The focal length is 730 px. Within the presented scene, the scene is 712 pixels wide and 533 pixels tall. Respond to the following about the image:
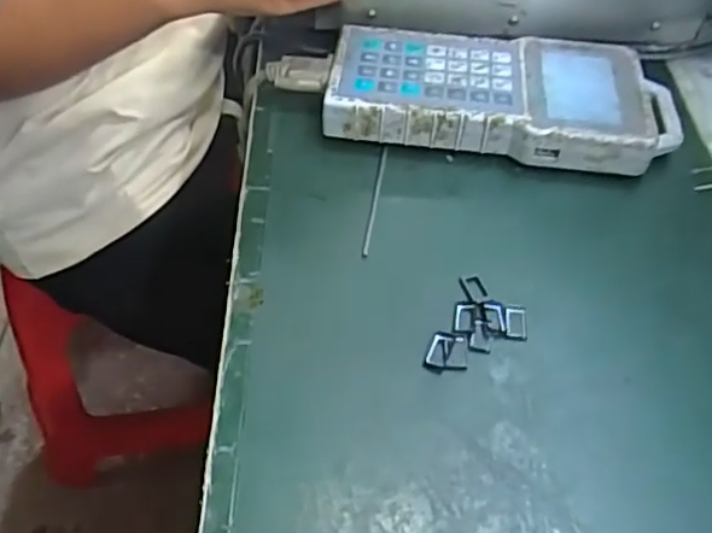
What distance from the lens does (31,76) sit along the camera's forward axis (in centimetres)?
53.2

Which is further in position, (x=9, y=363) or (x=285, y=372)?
(x=9, y=363)

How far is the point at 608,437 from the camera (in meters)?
0.347

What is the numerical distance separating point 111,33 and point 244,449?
0.315 meters

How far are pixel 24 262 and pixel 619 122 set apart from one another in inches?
20.74

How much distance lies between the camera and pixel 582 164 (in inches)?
17.68

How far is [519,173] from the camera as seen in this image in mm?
458

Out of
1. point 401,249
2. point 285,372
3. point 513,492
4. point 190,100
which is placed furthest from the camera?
point 190,100

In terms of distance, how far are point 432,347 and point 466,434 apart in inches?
1.90

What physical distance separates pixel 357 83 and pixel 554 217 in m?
0.149

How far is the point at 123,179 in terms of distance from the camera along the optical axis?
0.624 meters

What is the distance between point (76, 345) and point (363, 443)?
3.140ft

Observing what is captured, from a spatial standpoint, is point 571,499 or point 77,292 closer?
point 571,499

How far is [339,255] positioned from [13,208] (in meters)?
0.378

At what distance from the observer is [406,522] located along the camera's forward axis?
31.8 cm

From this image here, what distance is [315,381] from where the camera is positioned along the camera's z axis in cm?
36.2

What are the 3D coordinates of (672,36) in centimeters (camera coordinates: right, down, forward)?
(22.8, -16.6, 52.4)

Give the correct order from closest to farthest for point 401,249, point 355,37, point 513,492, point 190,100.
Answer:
point 513,492, point 401,249, point 355,37, point 190,100

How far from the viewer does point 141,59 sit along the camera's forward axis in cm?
63.0

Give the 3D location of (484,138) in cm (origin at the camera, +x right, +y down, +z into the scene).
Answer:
(8.0, -8.0, 45.2)

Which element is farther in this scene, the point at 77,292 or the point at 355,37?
the point at 77,292

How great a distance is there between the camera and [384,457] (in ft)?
1.110

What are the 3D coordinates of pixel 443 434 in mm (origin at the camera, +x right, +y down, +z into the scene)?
(41, 80, 344)
